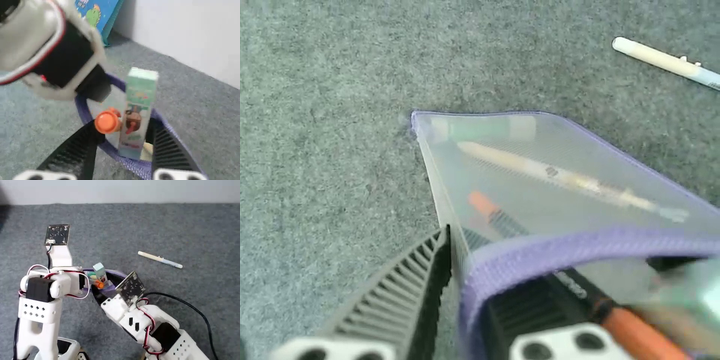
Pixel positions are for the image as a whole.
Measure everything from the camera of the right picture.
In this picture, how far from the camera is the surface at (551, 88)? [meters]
0.298 m
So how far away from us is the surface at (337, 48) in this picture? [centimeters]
28.1 cm
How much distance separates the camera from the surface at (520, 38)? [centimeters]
30.0 cm
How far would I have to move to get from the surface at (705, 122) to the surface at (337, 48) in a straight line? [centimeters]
33.1 cm
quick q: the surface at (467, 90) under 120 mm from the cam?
no
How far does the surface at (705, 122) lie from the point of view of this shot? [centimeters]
31.1 cm
